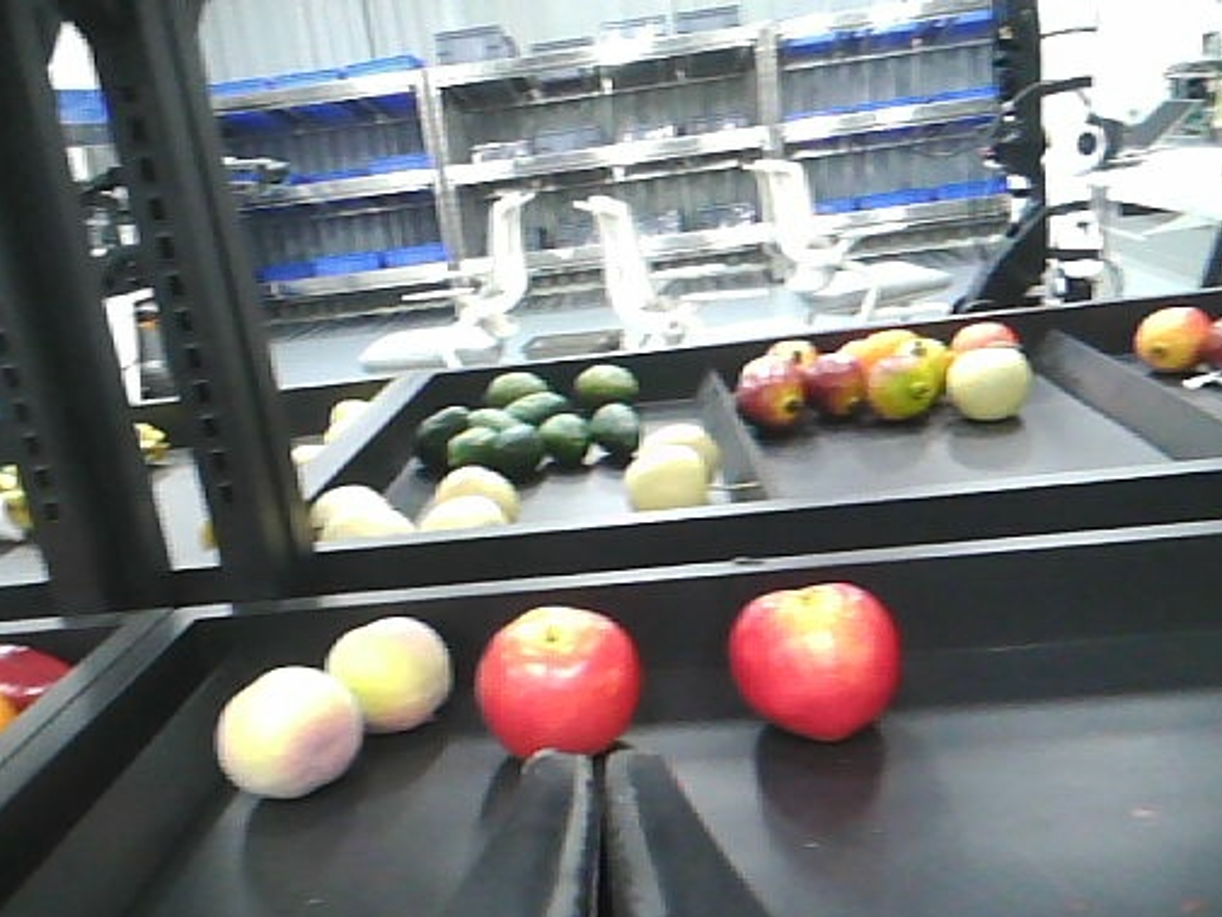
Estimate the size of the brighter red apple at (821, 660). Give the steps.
Actual size ~ 9.9 cm
Edge pixels: (729, 660), (898, 660)
Size in pixels = 898 - 729 = 169 px
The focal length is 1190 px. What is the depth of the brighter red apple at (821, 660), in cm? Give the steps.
Distance = focal length * actual size / size in pixels = 1190 * 9.9 / 169 = 69.7 cm
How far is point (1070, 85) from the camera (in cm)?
205.7
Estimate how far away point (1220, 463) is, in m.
0.87
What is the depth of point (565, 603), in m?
0.82
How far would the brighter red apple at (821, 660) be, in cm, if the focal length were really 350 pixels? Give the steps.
Distance = focal length * actual size / size in pixels = 350 * 9.9 / 169 = 20.5 cm
